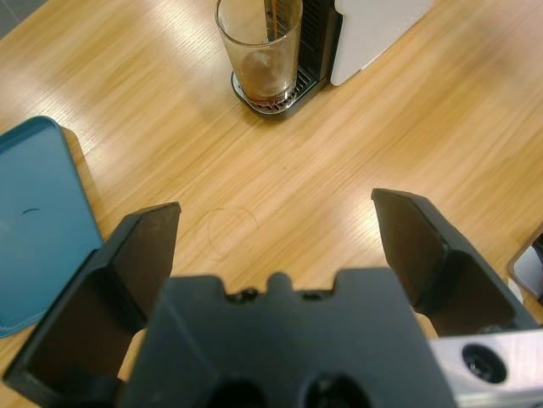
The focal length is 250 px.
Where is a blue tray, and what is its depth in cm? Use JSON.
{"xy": [38, 218], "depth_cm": 29.0}
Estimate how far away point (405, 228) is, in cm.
9.5
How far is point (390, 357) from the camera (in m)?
0.04
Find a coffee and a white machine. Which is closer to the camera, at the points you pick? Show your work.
Coffee: at (265, 74), depth ≈ 22.7 cm
White machine: at (374, 31), depth ≈ 25.2 cm
Compare the depths: 22.7 < 25.2
Answer: coffee
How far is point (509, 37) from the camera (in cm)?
30.2
